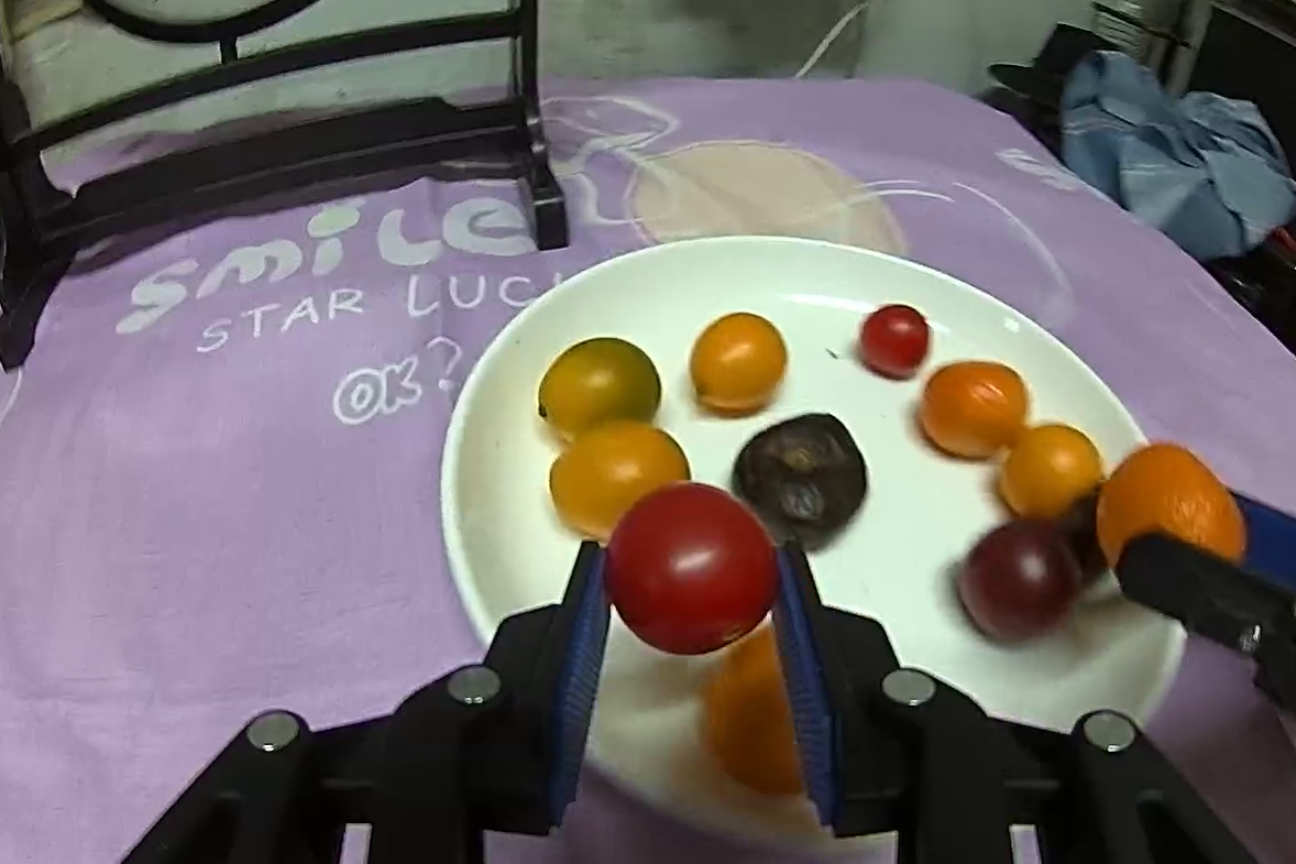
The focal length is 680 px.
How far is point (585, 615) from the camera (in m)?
0.10
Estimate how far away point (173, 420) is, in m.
0.22
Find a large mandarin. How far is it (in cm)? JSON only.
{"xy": [1170, 505], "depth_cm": 13.3}
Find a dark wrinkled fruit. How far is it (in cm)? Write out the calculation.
Pixel: (801, 481)
Edge pixels: (764, 431), (849, 525)
Apparent span = √((849 − 764)² + (525 − 431)²) = 127 px
Physical span ≈ 4.0 cm
Distance from the camera = focal length × physical span / apparent span = 680 × 4.0 / 127 = 21.4 cm
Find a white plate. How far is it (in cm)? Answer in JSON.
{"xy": [513, 569], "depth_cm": 18.1}
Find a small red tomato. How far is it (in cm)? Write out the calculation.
Pixel: (894, 340)
Edge pixels: (885, 376), (903, 305)
Apparent span = √((903 − 885)² + (376 − 305)²) = 73 px
Physical span ≈ 3.0 cm
Distance from the camera = focal length × physical span / apparent span = 680 × 3.0 / 73 = 27.9 cm
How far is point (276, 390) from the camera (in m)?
0.24
